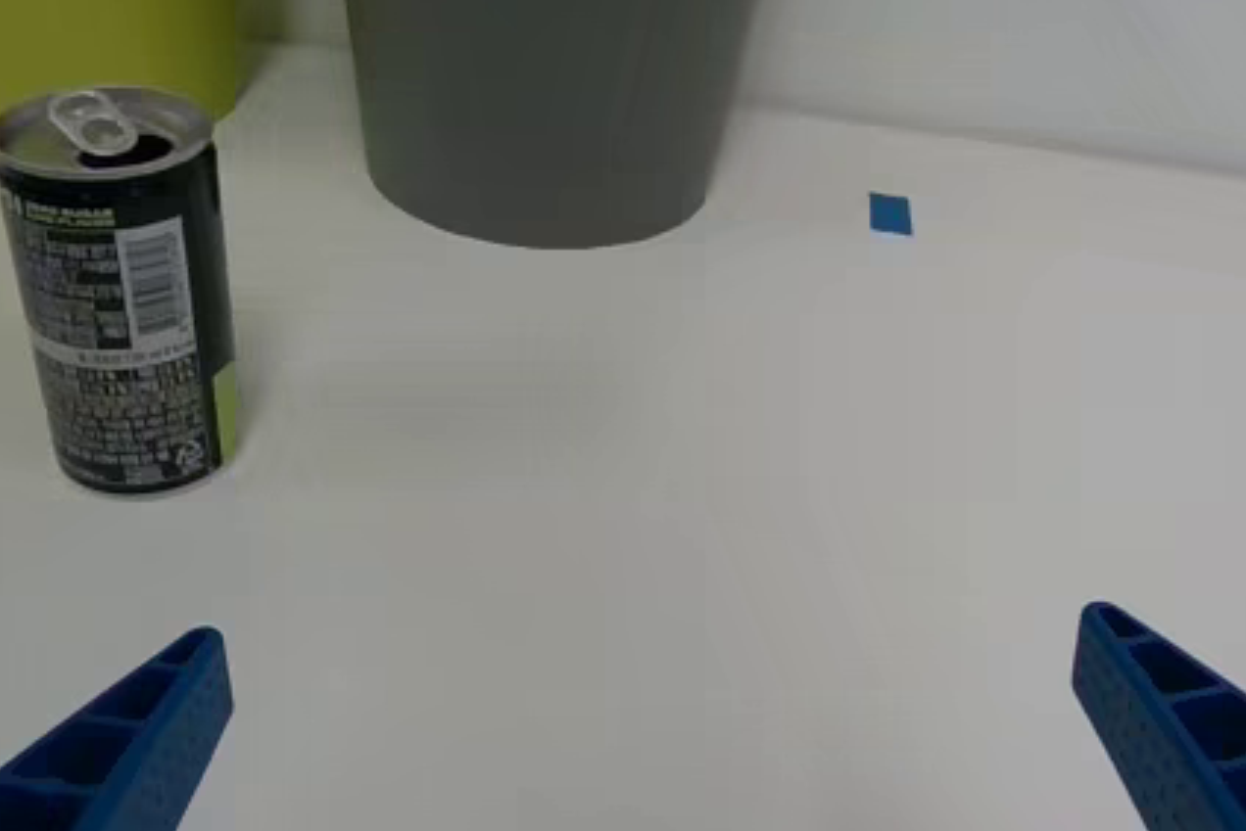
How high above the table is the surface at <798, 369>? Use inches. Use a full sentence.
Measured up from the table, the surface at <798, 369> is at 0.0 in.
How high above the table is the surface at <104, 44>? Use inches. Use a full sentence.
Measured up from the table, the surface at <104, 44> is at 2.0 in.
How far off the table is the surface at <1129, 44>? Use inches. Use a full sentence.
Measured up from the table, the surface at <1129, 44> is at 2.4 in.
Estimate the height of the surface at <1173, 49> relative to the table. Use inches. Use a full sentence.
Measured up from the table, the surface at <1173, 49> is at 2.5 in.
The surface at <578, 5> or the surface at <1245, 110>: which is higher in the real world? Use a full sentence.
Of the surface at <578, 5> and the surface at <1245, 110>, the surface at <578, 5> is higher.
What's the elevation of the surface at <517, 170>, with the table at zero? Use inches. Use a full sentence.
Relative to the table, the height of the surface at <517, 170> is 1.4 in.
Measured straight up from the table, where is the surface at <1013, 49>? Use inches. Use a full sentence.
Relative to the table, the height of the surface at <1013, 49> is 2.0 in.
